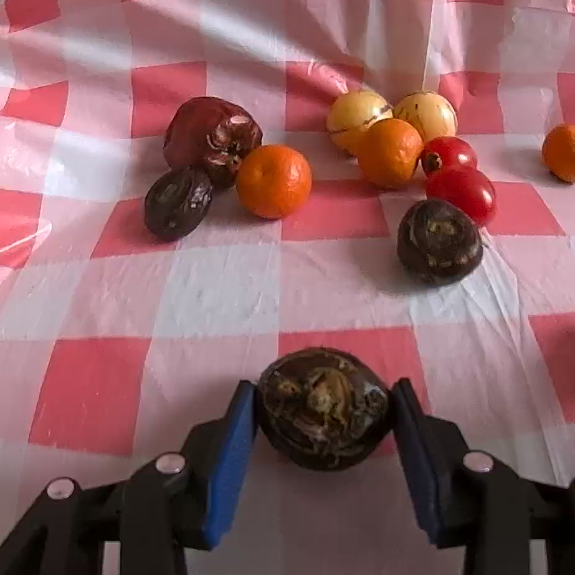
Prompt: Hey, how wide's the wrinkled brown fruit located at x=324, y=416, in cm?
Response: 3.9 centimeters

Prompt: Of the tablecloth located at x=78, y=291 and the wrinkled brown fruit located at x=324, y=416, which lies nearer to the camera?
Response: the wrinkled brown fruit

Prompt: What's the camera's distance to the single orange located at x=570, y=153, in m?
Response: 0.213 meters

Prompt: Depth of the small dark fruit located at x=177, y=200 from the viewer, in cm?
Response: 18.0 centimeters

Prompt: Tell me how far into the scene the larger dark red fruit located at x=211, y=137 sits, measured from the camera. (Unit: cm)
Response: 18.9 centimeters

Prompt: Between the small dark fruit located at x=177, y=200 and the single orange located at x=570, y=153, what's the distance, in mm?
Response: 251 millimeters

